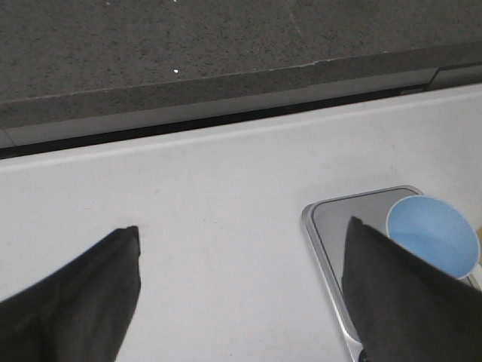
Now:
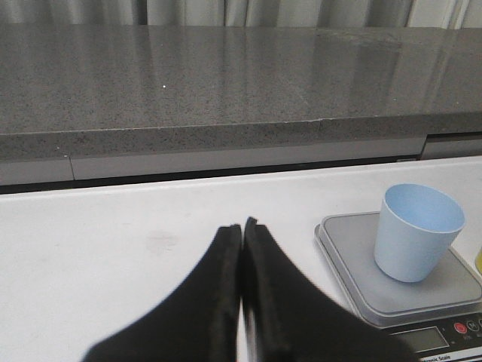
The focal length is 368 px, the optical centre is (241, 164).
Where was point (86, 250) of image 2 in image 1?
[42, 251]
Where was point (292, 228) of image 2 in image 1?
[276, 204]
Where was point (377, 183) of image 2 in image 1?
[375, 131]
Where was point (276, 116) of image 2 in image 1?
[259, 59]
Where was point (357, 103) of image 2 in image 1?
[363, 27]
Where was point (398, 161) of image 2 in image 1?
[402, 93]
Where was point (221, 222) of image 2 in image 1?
[196, 200]
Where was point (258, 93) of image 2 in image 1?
[236, 13]
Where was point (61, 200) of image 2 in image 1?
[3, 178]
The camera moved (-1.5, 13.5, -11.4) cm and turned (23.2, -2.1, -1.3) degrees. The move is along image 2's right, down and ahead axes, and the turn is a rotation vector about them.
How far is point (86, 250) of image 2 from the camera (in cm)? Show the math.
In image 1: (42, 251)
Lens distortion: small
Corrected for the turn = (42, 251) rotated by (-23.2, 2.1, 1.3) degrees = (17, 426)
Disparity in y = 426 - 250 = 176 px
Pixels from centre = 426 - 164 = 262 px
Depth = (focal length * move down - pixels from centre * move ahead) / disparity = (368 * 13.5 - 262 * (-11.4)) / 176 = (4968 - (-2986.8)) / 176 = 7954.8 / 176 = 45.2 cm
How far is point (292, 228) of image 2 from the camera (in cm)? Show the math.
In image 1: (276, 204)
Lens distortion: small
Corrected for the turn = (276, 204) rotated by (-23.2, 2.1, 1.3) degrees = (293, 373)
Disparity in y = 373 - 228 = 145 px
Pixels from centre = 373 - 164 = 209 px
Depth = (focal length * move down - pixels from centre * move ahead) / disparity = (368 * 13.5 - 209 * (-11.4)) / 145 = (4968 - (-2382.6)) / 145 = 7350.6 / 145 = 50.7 cm
